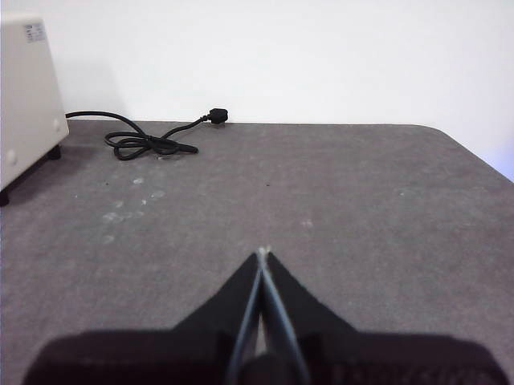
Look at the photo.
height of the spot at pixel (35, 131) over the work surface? 6.6 cm
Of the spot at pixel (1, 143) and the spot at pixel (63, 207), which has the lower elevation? the spot at pixel (63, 207)
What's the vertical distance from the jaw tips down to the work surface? 15.4 cm
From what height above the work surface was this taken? 24.1 cm
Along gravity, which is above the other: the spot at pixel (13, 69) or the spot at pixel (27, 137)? the spot at pixel (13, 69)
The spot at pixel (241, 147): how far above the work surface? 0.0 cm
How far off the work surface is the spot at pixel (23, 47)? 17.1 cm
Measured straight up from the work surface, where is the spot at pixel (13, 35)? 18.7 cm
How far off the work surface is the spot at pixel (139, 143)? 1.7 cm
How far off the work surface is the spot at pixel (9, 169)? 4.4 cm
